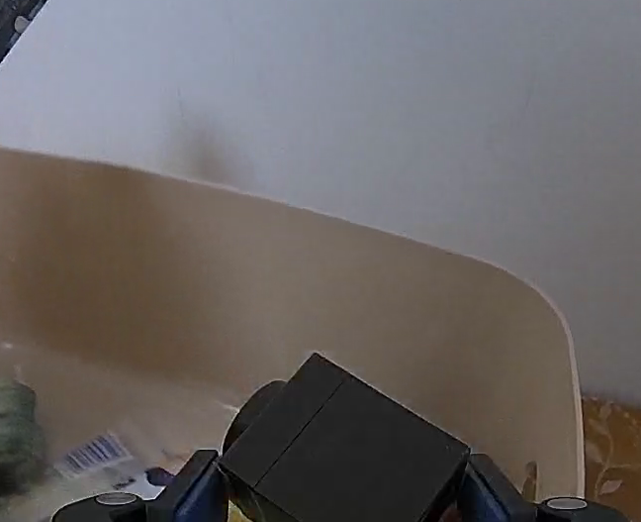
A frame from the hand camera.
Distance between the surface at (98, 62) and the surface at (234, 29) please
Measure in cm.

7

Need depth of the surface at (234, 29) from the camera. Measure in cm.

30

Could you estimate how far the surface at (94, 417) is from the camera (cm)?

31

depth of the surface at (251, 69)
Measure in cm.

31

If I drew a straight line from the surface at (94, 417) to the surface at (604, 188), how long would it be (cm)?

25

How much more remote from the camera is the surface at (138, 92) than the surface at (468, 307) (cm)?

7

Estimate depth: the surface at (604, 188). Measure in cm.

30

